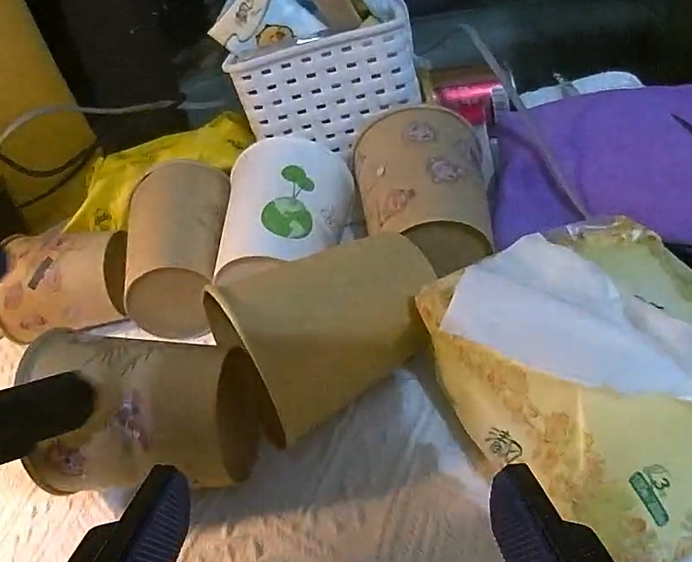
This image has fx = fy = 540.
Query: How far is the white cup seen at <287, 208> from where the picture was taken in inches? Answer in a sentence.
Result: In this image, the depth of the white cup seen at <287, 208> is roughly 9.7 inches.
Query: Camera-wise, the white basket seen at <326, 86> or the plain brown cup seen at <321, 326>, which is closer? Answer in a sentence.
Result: Of the white basket seen at <326, 86> and the plain brown cup seen at <321, 326>, the one in front from the camera's view is the plain brown cup.
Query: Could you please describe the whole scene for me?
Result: Several paper cups, mostly brown and one white with a green print, are gathered on a pale surface, some of them lying on their sides. A yellow pack of tissues is on the right, and a white woven-style basket with items in it stands behind the cups. Purple and yellow materials are also visible in the background.
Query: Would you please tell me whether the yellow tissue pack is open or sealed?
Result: The yellow tissue pack is open, with a white tissue sticking out of it.
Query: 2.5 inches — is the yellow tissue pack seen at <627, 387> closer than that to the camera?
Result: no
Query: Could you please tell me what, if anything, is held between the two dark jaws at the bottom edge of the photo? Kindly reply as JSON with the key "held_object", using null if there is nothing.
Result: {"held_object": null}
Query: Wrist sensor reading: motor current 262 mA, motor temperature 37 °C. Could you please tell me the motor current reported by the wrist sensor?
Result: The reported motor current is 262 mA.
